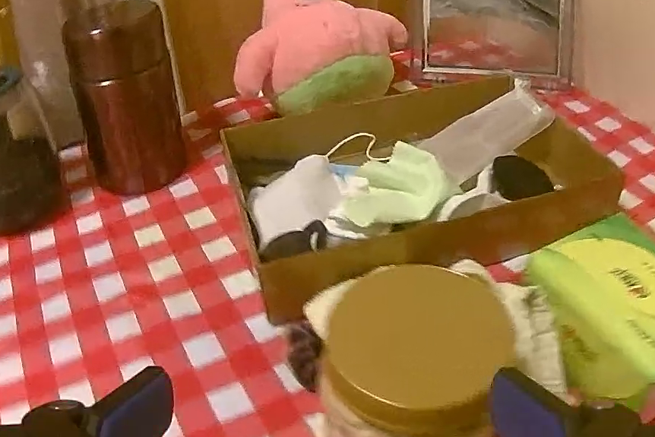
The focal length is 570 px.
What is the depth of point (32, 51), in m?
1.307
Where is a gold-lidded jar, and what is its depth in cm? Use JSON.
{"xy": [416, 337], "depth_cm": 26.4}
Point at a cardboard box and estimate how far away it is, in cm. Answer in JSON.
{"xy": [644, 330], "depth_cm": 30.8}
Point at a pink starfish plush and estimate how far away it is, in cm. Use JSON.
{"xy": [319, 49], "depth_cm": 60.8}
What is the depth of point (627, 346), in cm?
30.7
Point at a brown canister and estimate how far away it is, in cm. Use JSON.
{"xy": [117, 49], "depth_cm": 50.5}
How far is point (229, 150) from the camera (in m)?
0.571
